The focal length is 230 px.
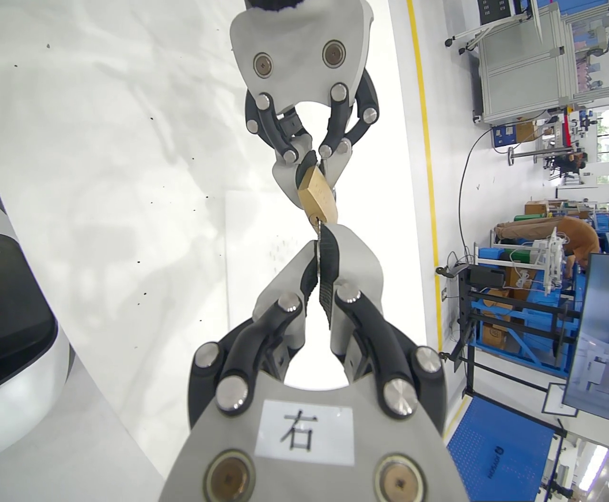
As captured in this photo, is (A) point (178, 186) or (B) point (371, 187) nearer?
(A) point (178, 186)

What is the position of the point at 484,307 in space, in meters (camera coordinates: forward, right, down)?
(2.493, 1.965, 0.800)

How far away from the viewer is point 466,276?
2180 millimetres

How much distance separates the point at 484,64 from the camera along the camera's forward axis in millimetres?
2395

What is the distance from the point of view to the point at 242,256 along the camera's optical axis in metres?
0.292

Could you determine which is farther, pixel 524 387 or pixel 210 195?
pixel 524 387

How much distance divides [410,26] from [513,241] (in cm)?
322.4

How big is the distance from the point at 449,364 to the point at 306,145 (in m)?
3.218

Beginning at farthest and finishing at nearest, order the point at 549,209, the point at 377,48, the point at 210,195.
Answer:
the point at 549,209 > the point at 377,48 > the point at 210,195

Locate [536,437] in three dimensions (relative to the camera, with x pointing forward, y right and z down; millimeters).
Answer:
(2171, 2508, 2243)

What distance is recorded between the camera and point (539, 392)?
88.23 inches

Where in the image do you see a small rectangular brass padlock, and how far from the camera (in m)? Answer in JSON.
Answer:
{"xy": [318, 196], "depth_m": 0.152}

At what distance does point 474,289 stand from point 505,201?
2.135m

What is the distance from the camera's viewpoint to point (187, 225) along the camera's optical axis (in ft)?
0.836

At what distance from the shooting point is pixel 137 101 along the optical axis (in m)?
0.216

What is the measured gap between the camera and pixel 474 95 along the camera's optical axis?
253.1 cm

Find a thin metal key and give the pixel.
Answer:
(318, 227)

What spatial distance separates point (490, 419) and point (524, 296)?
156.5cm

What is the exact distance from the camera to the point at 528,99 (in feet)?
7.241
